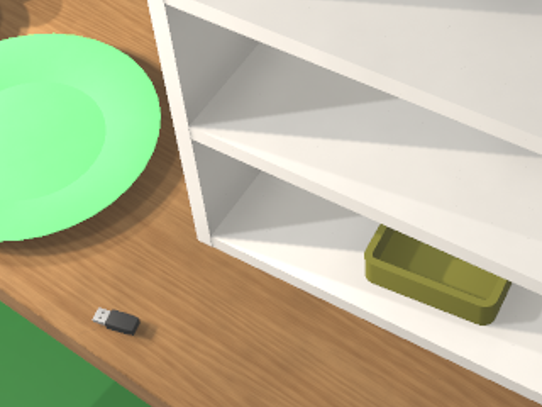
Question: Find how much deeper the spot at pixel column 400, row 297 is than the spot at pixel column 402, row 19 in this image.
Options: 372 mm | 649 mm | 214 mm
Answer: 214 mm

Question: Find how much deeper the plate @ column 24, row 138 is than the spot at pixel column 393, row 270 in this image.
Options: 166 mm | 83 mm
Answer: 166 mm

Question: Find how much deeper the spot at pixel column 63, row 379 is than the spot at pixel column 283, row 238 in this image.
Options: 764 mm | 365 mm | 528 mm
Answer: 764 mm

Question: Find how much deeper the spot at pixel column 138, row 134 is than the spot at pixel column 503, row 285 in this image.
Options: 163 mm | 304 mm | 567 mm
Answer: 163 mm

